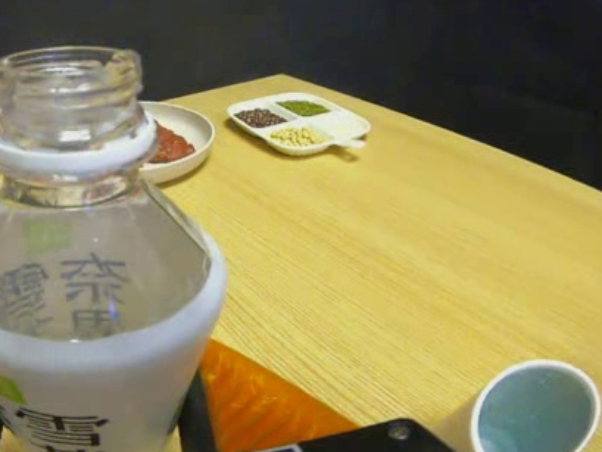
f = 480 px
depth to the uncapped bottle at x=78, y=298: 0.08 m.
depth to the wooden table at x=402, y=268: 0.40 m.
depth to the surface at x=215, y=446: 0.10 m.
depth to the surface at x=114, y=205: 0.08 m.
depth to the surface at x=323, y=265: 0.39 m.
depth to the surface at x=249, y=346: 0.30 m.
